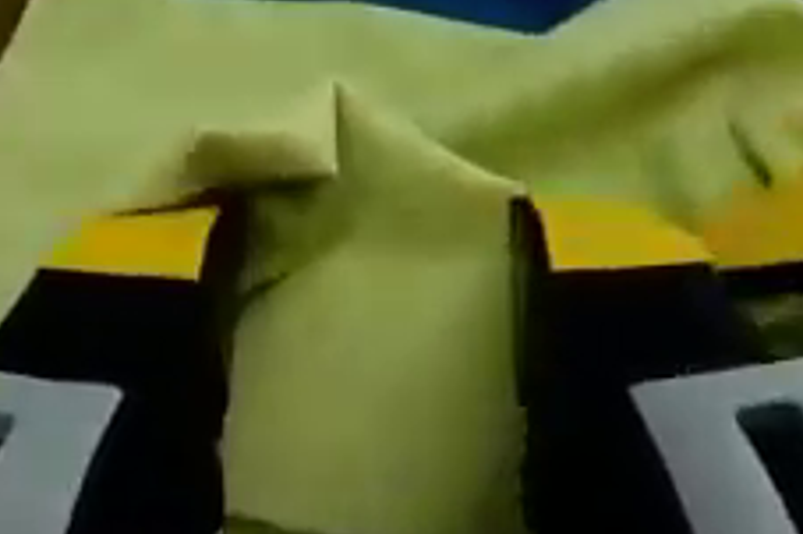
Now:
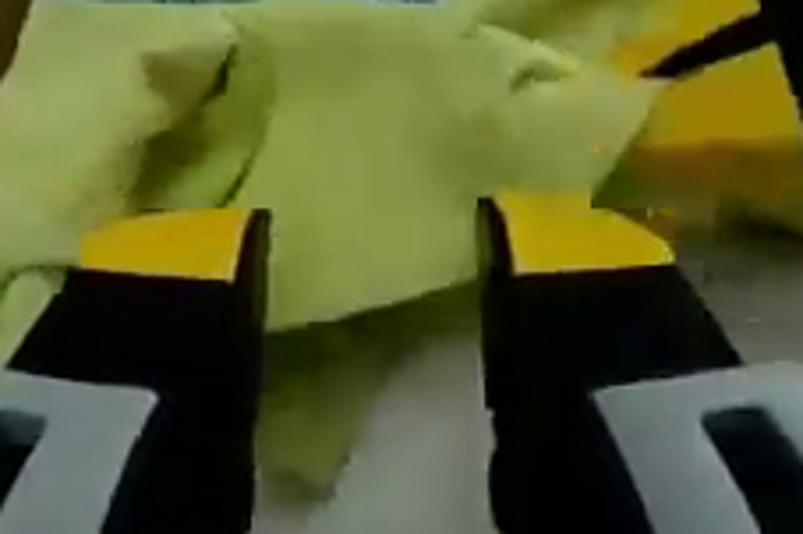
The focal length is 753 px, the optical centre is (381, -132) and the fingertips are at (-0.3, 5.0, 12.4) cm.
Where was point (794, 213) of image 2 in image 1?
out of view
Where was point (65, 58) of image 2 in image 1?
[75, 43]
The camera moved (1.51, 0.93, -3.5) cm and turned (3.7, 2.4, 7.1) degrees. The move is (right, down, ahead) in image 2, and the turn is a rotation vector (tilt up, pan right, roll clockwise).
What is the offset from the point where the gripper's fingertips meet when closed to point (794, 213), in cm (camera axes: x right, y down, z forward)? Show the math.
Match in image 1: out of view, so can't triangulate
Depth by eye ~ 15.9 cm
Right of the camera ~ 10.7 cm
Down from the camera ~ 9.0 cm
From the fingertips = (right, down, depth) - fingertips = (10.7, 9.0, 15.9) - (-0.3, 5.0, 12.4) = (11.0, 4.0, 3.5) cm
Between the fingers? no
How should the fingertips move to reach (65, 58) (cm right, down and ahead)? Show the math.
Match in image 1: (75, 43)
Lens distortion: noticeable, but triangulation still works here
Without the rotation = (75, 43) rotated by (-3.7, -2.4, -7.1) degrees = (59, 139)
Disparity in y = 139 - 58 = 81 px
Pixels from centre = 139 - (-132) = 271 px
Depth = (focal length * move down - pixels from centre * move ahead) / disparity = (753 * 0.93 - 271 * (-3.5)) / 81 = (700.29 - (-948.5)) / 81 = 1648.79 / 81 = 20.4 cm
Right of the camera ~ -9.4 cm
Down from the camera ~ 5.6 cm
From the fingertips = (right, down, depth) - fingertips = (-9.4, 5.6, 20.4) - (-0.3, 5.0, 12.4) = (-9.1, 0.6, 8.0) cm
Between the fingers? no
